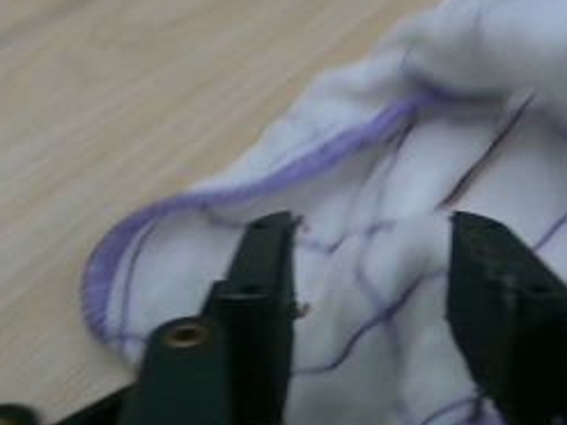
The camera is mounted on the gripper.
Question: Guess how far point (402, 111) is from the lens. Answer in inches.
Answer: approx. 6.6 inches

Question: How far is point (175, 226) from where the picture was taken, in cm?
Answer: approx. 14.3 centimetres

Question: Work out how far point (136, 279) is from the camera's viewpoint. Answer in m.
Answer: approx. 0.138 metres

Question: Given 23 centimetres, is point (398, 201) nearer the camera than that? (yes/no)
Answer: yes

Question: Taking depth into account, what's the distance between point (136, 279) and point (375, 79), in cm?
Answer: approx. 10.3 centimetres

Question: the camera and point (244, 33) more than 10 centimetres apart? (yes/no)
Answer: yes

